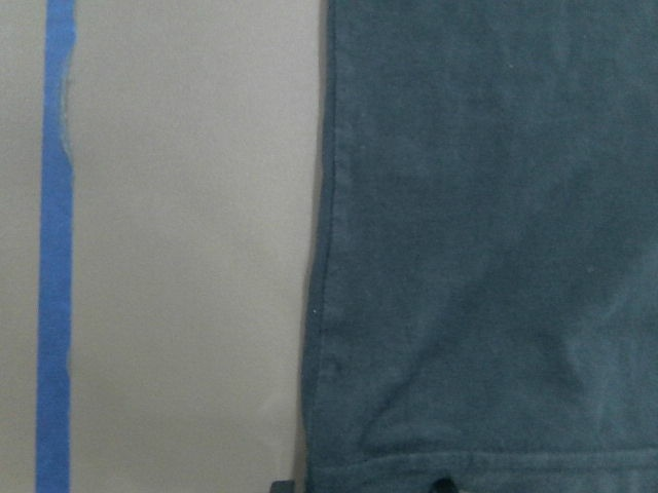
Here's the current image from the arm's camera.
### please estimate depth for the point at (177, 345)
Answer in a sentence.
The distance from the camera to the point at (177, 345) comes out to 6.2 inches.

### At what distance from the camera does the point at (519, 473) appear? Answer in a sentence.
In camera coordinates, the point at (519, 473) has a depth of 6.6 inches.

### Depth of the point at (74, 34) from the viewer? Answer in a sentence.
The range from the camera to the point at (74, 34) is 6.5 inches.

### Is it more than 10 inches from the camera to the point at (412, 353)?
No.

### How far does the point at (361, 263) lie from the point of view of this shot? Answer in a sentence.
From the lens, the point at (361, 263) is about 6.7 inches away.

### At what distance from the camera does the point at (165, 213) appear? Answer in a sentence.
The estimated depth of the point at (165, 213) from the camera is 6.4 inches.

